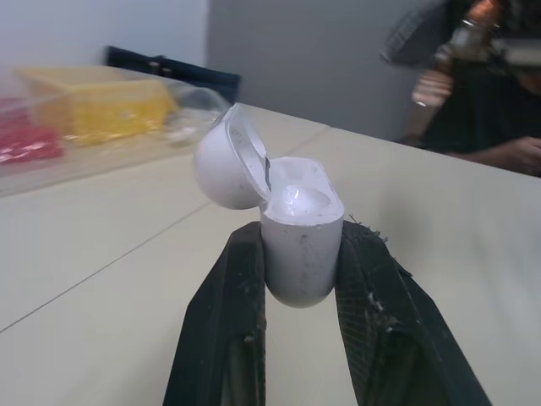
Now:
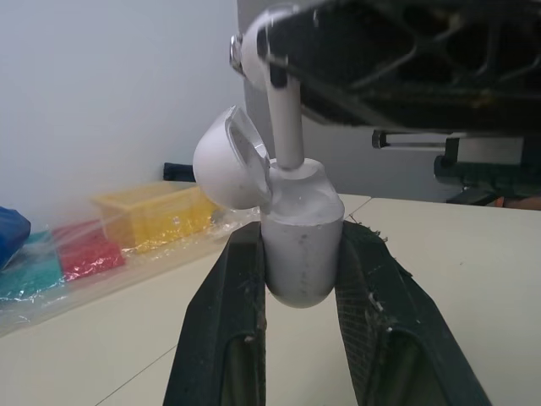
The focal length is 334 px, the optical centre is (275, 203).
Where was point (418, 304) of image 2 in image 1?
on the gripper
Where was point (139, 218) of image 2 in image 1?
[84, 103]
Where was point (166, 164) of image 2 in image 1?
[110, 48]
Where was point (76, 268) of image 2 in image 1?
[6, 149]
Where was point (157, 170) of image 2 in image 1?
[99, 52]
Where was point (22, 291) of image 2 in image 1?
out of view
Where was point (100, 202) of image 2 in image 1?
[30, 75]
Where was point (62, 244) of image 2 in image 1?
out of view
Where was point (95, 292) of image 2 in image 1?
[33, 180]
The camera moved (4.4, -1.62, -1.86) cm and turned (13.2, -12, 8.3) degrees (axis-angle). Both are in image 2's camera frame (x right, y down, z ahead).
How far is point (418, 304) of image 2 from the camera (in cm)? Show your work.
Same point in image 1: it moves with the camera, so can't triangulate
Estimated depth ≈ 6.3 cm
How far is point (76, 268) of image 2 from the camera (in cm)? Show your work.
Same point in image 1: (6, 149)
Lens distortion: too large to triangulate
Estimated depth ≈ 41.6 cm
